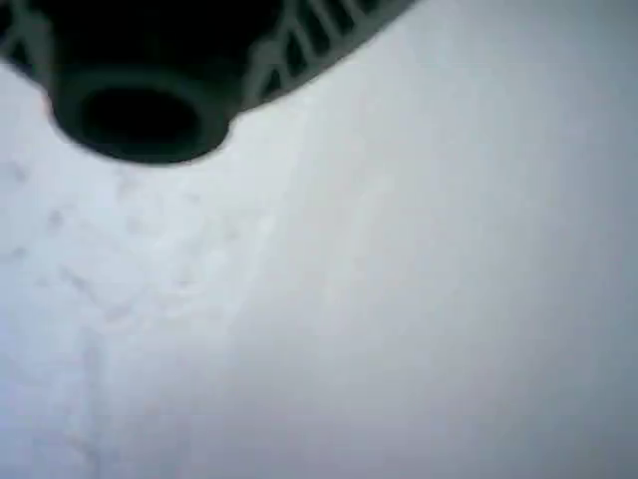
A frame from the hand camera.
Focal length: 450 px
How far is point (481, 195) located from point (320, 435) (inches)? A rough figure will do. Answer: That's roughly 6 in.
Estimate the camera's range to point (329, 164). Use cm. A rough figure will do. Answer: I'd say 20 cm.
